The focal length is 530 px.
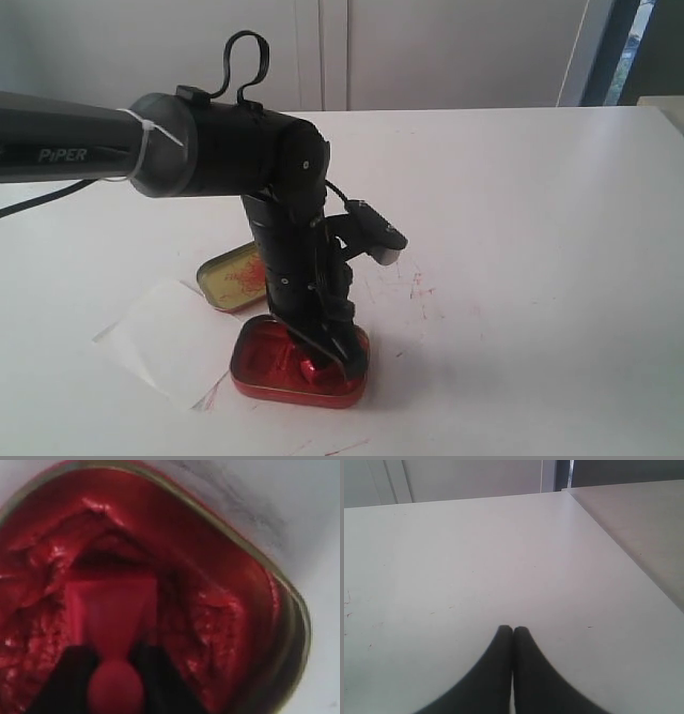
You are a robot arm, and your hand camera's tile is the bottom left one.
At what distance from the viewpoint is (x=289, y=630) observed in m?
0.148

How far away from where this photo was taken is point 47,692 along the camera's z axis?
0.094m

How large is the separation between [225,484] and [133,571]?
39 millimetres

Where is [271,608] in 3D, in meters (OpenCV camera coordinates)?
(0.025, 0.005, 0.140)

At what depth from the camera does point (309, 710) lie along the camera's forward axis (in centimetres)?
17.0

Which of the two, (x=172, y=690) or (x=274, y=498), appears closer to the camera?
(x=172, y=690)

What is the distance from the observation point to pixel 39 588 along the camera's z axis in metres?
0.122

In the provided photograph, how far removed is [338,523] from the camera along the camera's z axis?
0.150 meters

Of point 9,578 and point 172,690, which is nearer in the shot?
point 172,690

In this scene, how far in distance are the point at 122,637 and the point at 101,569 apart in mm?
19

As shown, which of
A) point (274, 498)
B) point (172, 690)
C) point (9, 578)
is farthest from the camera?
point (274, 498)

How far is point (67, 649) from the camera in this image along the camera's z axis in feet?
0.367

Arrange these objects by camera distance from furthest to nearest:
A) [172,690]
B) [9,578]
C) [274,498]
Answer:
[274,498] > [9,578] > [172,690]

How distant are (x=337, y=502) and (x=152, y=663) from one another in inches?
2.90

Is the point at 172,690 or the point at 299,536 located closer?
the point at 172,690

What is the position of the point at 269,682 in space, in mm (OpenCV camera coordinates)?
(26, 25, 151)

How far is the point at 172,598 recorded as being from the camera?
130 millimetres

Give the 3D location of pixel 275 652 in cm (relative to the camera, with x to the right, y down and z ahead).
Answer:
(2.7, 1.7, 14.8)

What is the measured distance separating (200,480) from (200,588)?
0.028 meters

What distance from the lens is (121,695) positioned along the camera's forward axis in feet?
0.312

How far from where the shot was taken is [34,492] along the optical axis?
12.4cm
